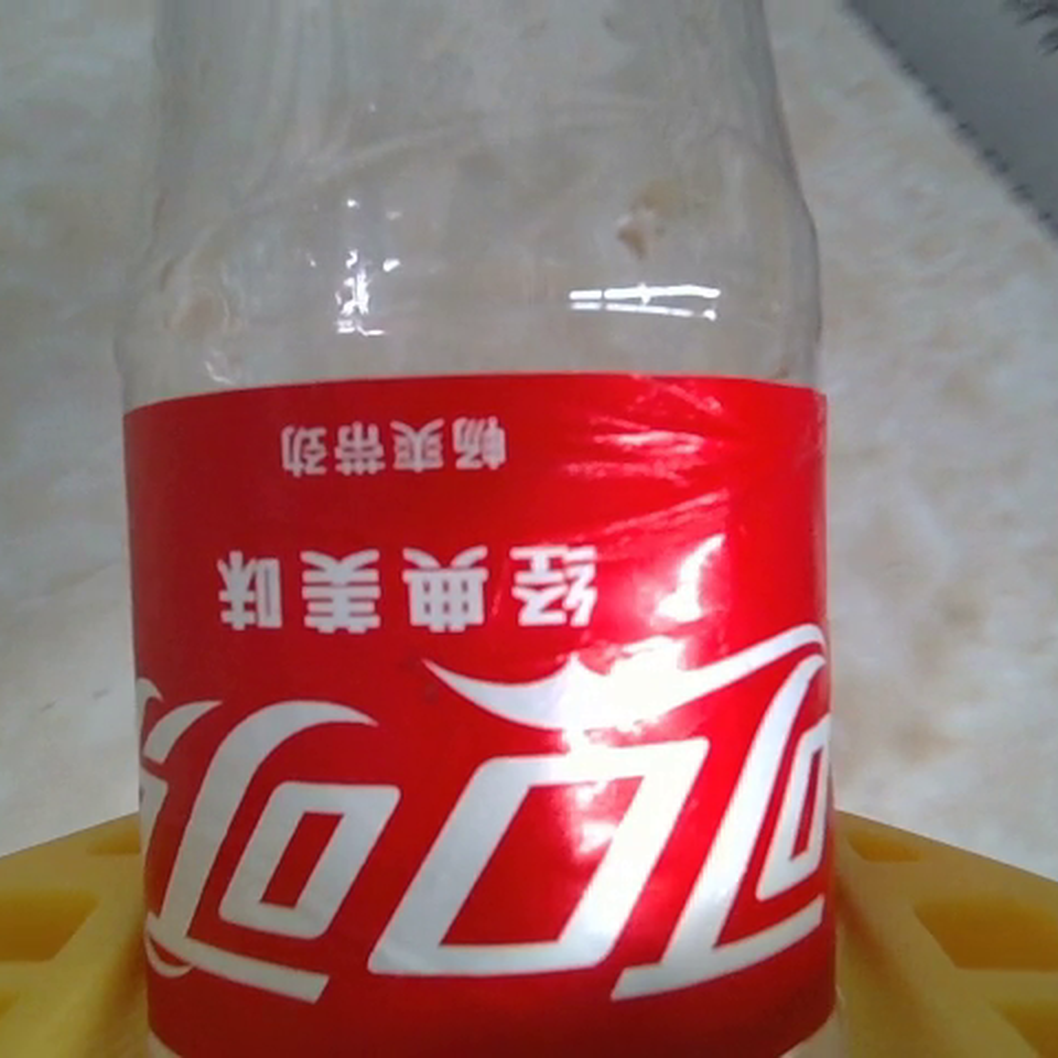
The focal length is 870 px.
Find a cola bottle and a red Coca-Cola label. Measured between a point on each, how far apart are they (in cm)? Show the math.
Cola bottle: at (404, 406), depth ~ 5.4 cm
Red Coca-Cola label: at (481, 644), depth ~ 5.3 cm
Difference across the image ~ 1.5 cm
Depth difference = 5.4 - 5.3 = 0.1 cm
Total distance = sqrt(difference across the image**2 + depth difference**2) = sqrt(1.5**2 + 0.1**2) = 1.5 cm
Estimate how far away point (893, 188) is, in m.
0.499
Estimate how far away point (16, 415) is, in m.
0.291
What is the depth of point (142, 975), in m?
0.069
